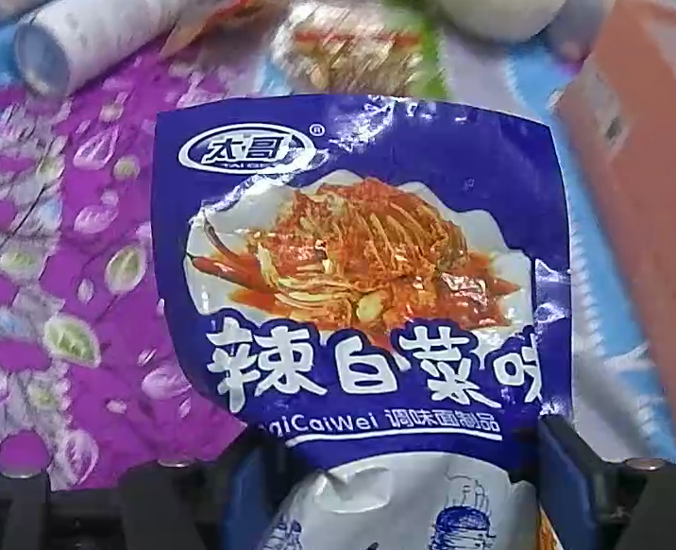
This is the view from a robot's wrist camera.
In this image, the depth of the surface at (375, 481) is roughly 13.2 centimetres.
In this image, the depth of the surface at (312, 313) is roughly 14.9 centimetres.
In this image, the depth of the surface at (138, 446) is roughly 29.1 centimetres.
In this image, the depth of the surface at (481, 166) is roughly 17.6 centimetres.
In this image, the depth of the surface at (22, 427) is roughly 27.6 centimetres.
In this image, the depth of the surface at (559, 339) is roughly 16.0 centimetres.
